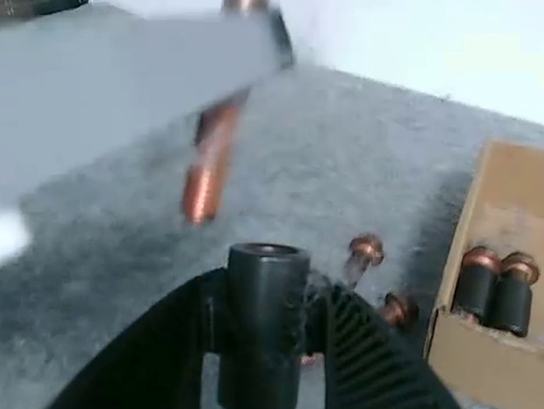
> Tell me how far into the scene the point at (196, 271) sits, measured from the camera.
29.9 cm
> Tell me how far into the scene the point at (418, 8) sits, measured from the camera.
45.9 cm
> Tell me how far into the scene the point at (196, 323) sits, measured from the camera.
10.8 cm
